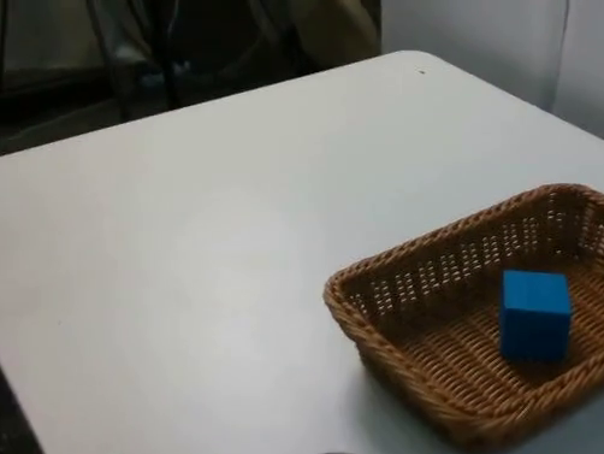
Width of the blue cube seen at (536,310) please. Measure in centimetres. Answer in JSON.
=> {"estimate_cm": 5.3}
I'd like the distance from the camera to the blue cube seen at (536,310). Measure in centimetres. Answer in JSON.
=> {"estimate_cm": 55.7}
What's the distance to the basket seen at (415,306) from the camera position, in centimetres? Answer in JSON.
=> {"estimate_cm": 62.8}
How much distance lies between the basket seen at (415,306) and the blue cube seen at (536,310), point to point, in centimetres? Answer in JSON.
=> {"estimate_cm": 11.3}
